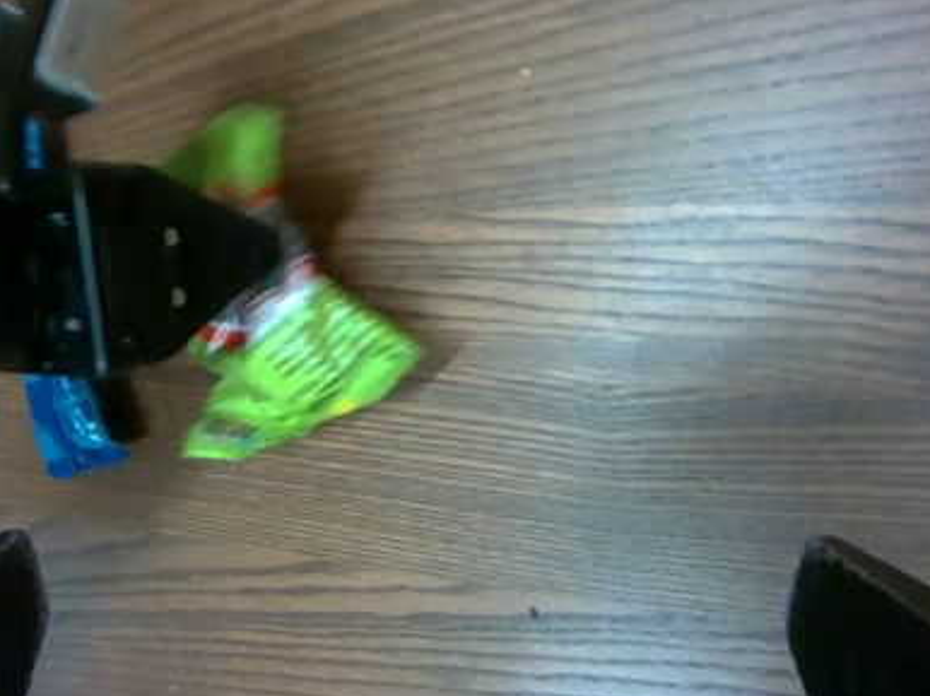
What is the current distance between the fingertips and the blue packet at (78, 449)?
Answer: ~367 millimetres
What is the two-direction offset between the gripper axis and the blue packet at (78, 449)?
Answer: left 179 millimetres, then down 177 millimetres
